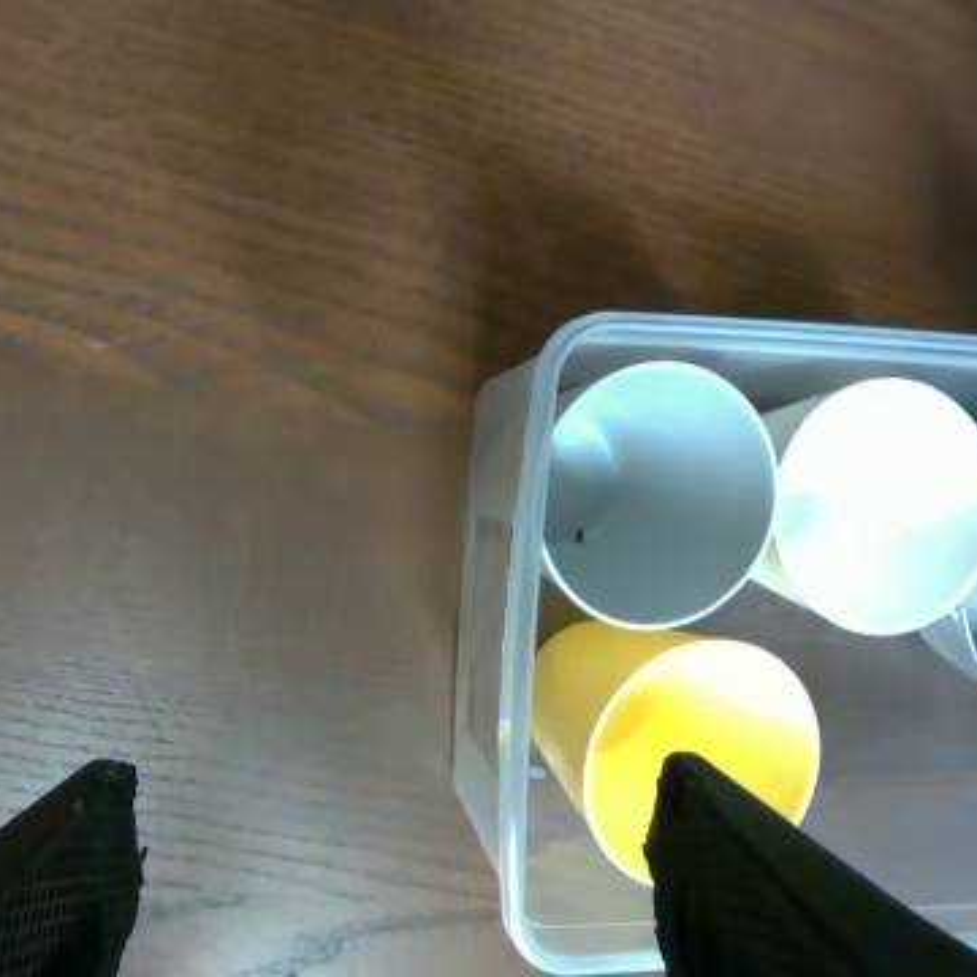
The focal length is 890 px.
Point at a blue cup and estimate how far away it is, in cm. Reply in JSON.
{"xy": [658, 495], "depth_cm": 31.1}
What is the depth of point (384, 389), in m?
0.328
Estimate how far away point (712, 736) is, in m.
0.295
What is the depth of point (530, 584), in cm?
24.1
